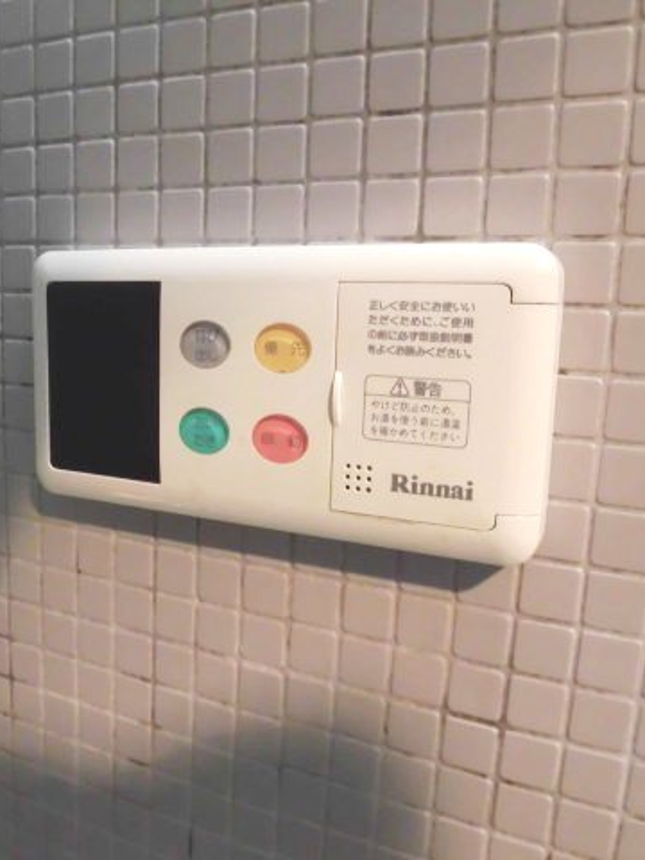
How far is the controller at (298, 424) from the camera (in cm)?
28.6
